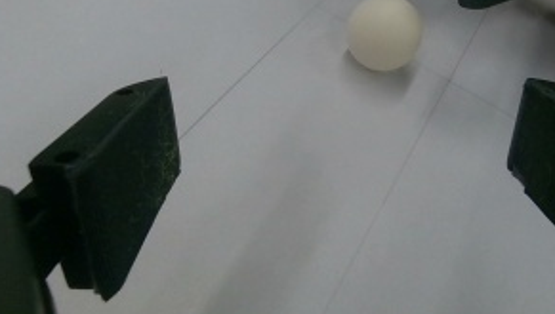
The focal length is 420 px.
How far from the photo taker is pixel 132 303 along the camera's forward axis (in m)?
0.153

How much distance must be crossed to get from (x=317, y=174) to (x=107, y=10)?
0.468ft

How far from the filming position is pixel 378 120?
0.211m

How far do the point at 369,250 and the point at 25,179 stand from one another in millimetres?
140

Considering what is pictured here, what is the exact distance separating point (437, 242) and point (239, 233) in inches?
3.42

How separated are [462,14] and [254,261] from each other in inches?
8.69

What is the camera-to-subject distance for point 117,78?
0.203m

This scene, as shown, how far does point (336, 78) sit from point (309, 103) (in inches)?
0.96

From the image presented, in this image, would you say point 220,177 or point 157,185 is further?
point 220,177

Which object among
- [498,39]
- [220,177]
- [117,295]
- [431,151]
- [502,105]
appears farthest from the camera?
[498,39]

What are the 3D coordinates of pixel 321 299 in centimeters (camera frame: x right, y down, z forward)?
(1.7, 5.5, 16.1)

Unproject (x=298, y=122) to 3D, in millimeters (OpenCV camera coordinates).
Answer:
(11, -17, 204)

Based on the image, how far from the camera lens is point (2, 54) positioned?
0.201 metres

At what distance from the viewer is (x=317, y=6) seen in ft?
0.825

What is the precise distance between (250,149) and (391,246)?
7.6 centimetres

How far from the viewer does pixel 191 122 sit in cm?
19.6

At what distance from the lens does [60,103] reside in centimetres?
19.1

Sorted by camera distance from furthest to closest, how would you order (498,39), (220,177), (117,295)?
(498,39) > (220,177) > (117,295)

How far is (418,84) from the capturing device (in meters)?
0.228

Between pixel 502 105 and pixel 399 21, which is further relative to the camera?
pixel 502 105

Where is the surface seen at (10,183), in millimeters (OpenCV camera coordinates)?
(-102, 10, 170)

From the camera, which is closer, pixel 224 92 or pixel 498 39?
pixel 224 92

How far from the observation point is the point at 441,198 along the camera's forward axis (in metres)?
0.191
